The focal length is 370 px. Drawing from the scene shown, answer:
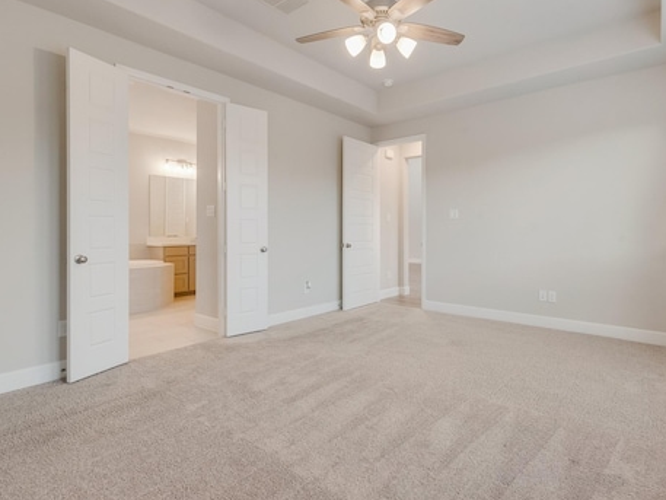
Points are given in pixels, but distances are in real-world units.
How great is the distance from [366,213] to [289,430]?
12.8 ft

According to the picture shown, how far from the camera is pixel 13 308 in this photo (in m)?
2.84

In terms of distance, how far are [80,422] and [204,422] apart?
2.41 feet

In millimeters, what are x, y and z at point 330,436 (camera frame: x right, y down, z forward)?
(-8, 1018, 2070)

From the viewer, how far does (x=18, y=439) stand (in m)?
2.17

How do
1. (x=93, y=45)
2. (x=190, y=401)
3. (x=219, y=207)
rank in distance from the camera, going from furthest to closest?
(x=219, y=207) > (x=93, y=45) > (x=190, y=401)

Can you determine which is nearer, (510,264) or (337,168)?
(510,264)

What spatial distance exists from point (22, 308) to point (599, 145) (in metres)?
5.40

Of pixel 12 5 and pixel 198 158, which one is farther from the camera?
pixel 198 158

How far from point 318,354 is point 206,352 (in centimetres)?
107

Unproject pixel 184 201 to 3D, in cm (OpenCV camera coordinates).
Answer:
(-295, -98, 760)

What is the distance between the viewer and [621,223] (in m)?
3.64

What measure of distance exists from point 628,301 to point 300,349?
338 centimetres

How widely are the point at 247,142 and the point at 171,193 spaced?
12.9 feet

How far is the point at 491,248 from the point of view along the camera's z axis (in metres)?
4.62

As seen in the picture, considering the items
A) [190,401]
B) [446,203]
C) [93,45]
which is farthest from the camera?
[446,203]

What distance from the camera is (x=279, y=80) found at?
410 cm

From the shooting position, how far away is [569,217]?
3.99 m

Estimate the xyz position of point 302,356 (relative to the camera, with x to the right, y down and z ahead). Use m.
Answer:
(-0.26, 0.95, 3.38)

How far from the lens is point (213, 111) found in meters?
4.42

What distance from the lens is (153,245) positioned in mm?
6974

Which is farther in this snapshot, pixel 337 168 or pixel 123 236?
pixel 337 168

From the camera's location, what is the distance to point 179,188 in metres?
7.52
